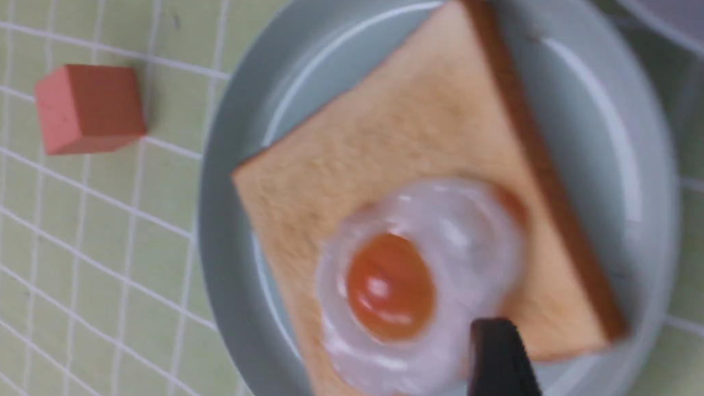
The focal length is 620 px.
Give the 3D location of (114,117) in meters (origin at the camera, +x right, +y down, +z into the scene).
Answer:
(-0.126, -0.042, 0.330)

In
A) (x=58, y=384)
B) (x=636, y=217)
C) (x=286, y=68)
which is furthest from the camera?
(x=58, y=384)

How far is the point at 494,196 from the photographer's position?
0.199 meters

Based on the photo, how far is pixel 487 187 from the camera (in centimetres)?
20.0

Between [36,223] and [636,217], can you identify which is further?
[36,223]

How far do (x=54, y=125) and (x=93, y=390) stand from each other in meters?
0.169

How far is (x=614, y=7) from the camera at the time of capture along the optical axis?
20.1 centimetres

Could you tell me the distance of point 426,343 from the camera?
20.9 centimetres

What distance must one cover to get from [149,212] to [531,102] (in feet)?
0.733

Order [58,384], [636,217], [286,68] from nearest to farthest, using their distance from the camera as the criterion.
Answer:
[636,217] → [286,68] → [58,384]

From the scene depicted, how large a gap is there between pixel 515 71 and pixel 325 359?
0.435 feet

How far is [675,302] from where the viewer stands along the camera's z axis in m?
0.200

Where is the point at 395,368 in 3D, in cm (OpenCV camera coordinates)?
(1.5, 6.1, 21.9)

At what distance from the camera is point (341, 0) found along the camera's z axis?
0.811 ft

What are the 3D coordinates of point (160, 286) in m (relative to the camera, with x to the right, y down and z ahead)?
(-0.106, 0.049, 0.344)

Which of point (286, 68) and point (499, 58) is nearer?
point (499, 58)

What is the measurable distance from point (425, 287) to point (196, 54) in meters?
0.182

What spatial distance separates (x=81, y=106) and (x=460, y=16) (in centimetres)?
21.1

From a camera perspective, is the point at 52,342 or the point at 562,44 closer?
the point at 562,44

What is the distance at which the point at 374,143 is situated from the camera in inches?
8.66

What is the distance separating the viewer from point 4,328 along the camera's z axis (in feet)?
1.479

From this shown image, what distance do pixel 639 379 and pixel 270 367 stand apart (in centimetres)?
15.3

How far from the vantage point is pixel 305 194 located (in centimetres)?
24.4
